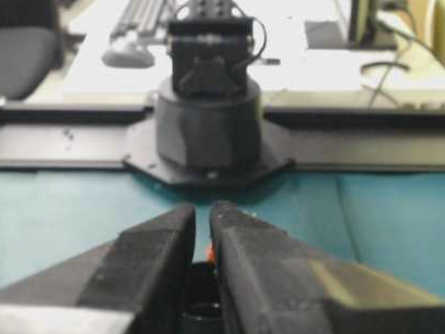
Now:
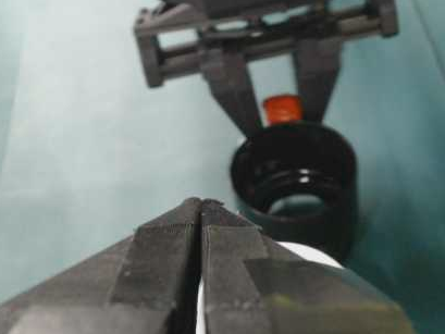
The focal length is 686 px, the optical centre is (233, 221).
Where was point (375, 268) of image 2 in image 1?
out of view
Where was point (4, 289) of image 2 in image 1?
out of view
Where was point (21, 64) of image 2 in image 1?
out of view
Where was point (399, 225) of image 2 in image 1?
out of view
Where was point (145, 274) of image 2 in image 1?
on the gripper
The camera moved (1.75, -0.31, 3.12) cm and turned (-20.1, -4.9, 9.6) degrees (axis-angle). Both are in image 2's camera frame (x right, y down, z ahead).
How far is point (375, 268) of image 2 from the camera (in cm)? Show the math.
Match in image 1: out of view, so can't triangulate
Estimated depth ≈ 40.5 cm
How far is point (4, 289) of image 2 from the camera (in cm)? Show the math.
Match in image 1: out of view, so can't triangulate
Estimated depth ≈ 44.1 cm
